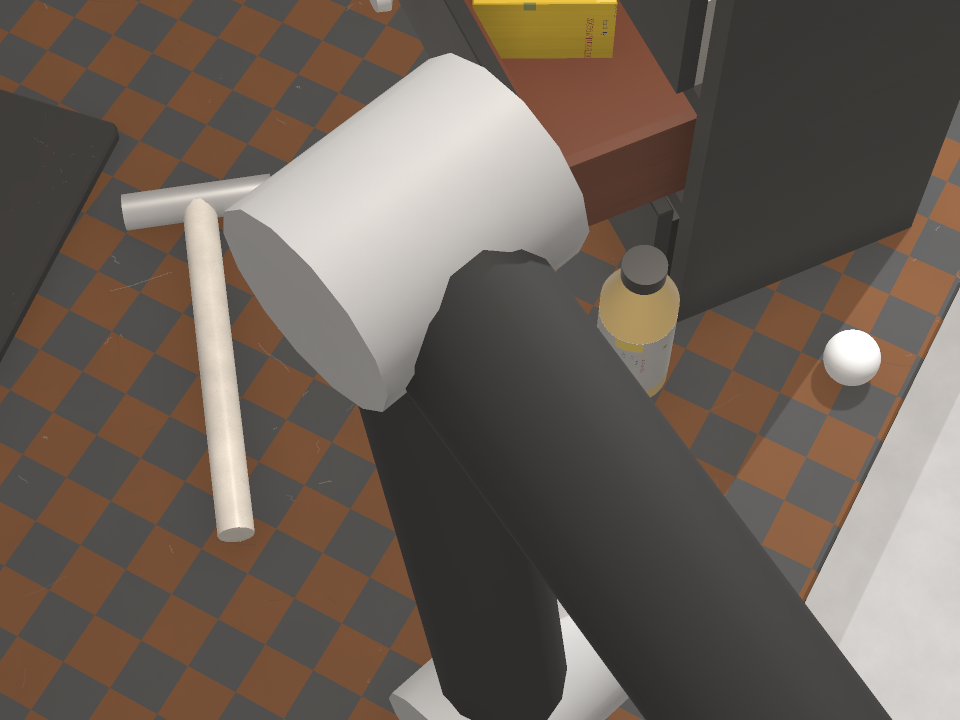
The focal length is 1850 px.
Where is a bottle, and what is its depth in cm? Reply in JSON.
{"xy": [641, 315], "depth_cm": 121.0}
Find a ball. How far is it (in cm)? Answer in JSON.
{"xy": [852, 357], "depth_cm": 128.3}
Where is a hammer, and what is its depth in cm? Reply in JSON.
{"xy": [210, 331], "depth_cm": 130.9}
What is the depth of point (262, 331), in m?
1.34
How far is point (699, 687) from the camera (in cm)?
65.3
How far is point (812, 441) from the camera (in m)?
1.29
